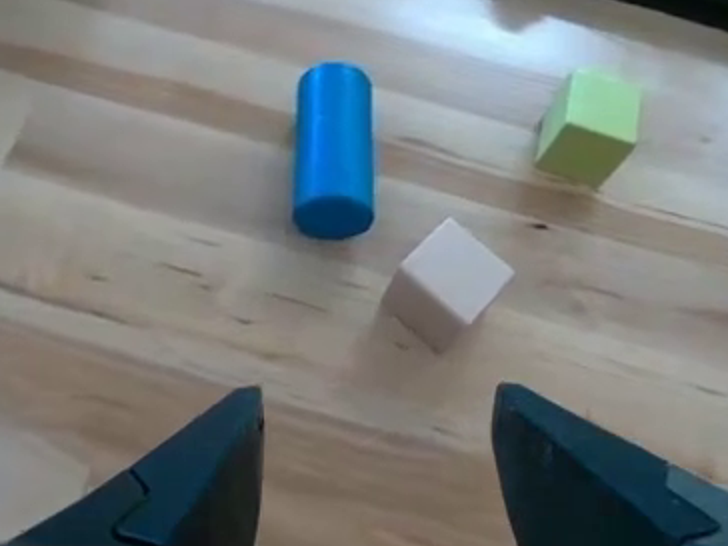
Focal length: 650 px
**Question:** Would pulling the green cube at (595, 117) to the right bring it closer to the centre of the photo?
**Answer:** no

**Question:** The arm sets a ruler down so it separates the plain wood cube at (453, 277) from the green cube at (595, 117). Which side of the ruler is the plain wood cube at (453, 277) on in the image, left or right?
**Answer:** left

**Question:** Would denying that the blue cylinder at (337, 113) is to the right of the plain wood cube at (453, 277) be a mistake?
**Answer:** no

